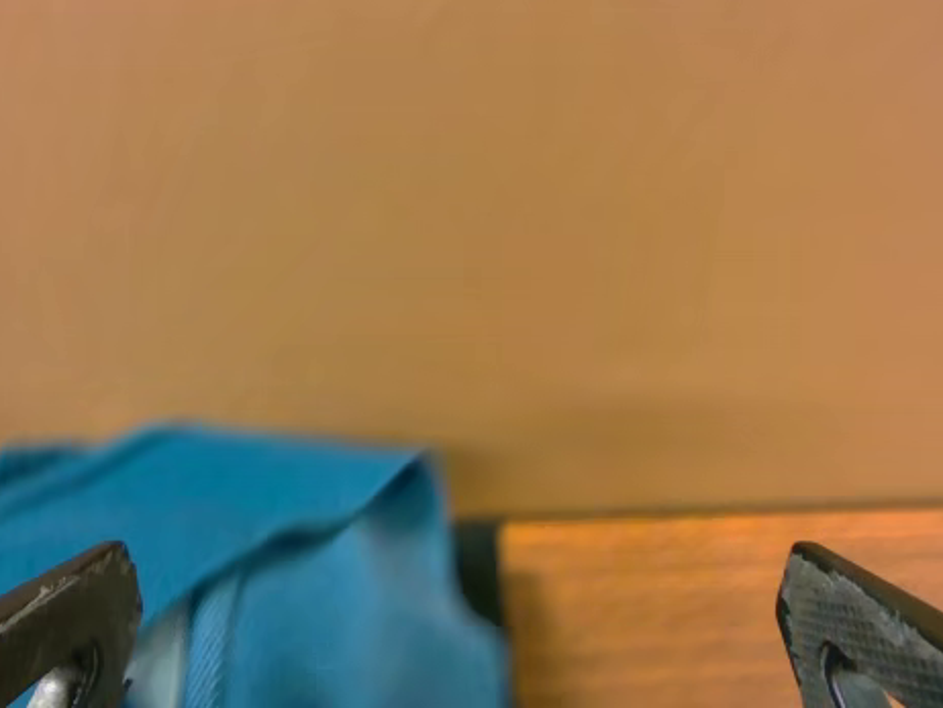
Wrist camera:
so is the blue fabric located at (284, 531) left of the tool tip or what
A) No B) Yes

B) Yes

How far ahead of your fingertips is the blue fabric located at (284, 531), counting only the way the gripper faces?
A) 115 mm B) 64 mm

A) 115 mm

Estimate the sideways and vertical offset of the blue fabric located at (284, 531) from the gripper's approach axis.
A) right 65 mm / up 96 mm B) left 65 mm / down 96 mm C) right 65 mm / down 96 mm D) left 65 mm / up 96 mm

B) left 65 mm / down 96 mm

